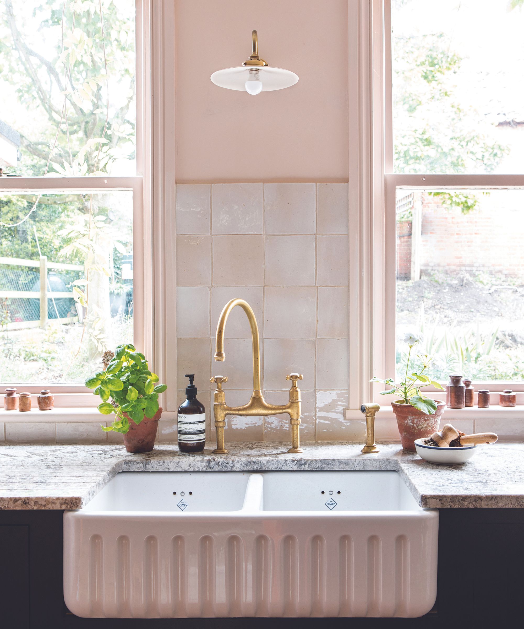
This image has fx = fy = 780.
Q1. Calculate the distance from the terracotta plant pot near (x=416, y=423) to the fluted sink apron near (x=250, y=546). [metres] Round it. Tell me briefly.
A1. Around 0.6 m.

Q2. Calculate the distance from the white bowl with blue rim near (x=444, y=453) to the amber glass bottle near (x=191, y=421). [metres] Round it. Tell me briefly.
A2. Around 0.6 m.

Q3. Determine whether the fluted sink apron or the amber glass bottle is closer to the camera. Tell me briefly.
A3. The fluted sink apron.

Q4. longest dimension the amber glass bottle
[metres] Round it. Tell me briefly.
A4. Around 0.2 m long.

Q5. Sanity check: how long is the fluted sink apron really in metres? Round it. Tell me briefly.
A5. My estimate is 0.8 m.

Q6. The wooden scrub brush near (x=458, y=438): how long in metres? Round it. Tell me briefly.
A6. Around 0.2 m, longest side.

